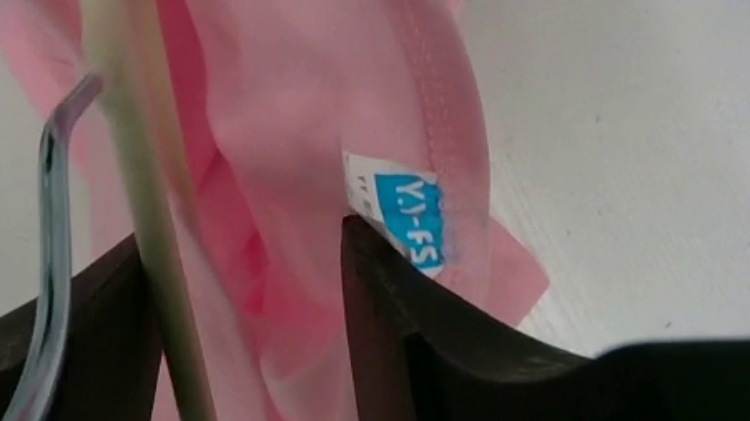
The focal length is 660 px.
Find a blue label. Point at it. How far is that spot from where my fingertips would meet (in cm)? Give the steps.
Where the fingertips would meet: at (256, 233), depth: about 14.9 cm
Blue label: at (416, 218), depth: about 13.5 cm
Ahead = object depth - fingertip depth = 13.5 - 14.9 = -1.4 cm
Right of the fingertips: about 3.3 cm
Down from the fingertips: about -0.5 cm
Total distance = sqrt(ahead^2 + right^2 + down^2) = sqrt((-1.4)^2 + 3.3^2 + (-0.5)^2) = 3.6 cm
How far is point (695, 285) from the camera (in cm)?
30.1
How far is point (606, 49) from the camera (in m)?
0.32
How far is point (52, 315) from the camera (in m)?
0.09
